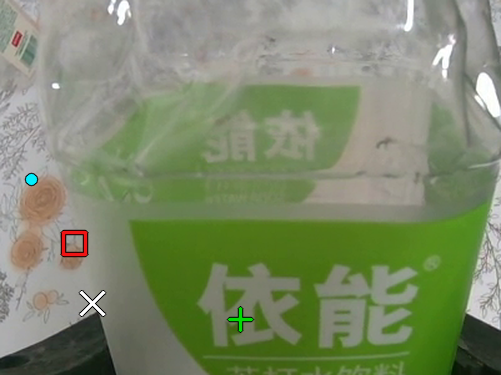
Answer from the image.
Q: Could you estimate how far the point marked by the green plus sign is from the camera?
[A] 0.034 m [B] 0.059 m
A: [B] 0.059 m
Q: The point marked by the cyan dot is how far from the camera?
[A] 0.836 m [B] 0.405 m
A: [B] 0.405 m
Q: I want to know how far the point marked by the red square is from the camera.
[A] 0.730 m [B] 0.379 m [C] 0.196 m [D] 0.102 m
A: [B] 0.379 m
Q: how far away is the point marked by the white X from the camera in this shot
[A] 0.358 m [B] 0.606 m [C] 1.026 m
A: [A] 0.358 m
